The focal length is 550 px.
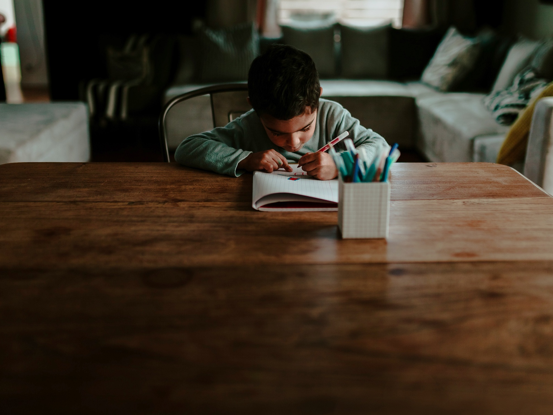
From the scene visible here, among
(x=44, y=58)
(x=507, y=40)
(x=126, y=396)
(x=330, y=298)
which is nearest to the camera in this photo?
(x=126, y=396)

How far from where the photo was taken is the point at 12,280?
706mm

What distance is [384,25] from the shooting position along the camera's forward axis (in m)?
4.18

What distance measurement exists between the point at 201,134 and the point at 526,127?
1465 millimetres

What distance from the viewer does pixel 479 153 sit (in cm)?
256

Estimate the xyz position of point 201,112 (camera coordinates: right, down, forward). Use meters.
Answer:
(-0.49, -0.63, 3.61)

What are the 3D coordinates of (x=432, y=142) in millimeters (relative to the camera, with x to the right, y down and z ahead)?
(944, -391, 3300)

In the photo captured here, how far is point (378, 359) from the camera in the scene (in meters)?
0.55

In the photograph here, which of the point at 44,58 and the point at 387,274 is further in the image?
the point at 44,58

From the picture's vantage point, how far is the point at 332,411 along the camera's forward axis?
485 millimetres

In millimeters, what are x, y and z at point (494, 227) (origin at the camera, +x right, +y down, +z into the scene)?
(345, 32, 864)

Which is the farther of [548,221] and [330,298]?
[548,221]

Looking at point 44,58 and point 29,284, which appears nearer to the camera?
point 29,284

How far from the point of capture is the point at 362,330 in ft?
1.95

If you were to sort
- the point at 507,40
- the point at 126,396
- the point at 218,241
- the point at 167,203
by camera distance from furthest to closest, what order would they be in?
the point at 507,40
the point at 167,203
the point at 218,241
the point at 126,396

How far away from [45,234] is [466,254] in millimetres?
622

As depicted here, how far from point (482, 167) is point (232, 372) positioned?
88cm

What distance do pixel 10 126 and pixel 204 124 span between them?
130 centimetres

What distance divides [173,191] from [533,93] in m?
2.32

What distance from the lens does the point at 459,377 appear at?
0.52 metres

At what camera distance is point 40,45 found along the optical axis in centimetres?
618

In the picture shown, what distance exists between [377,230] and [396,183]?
0.99 feet

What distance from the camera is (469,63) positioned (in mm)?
3622
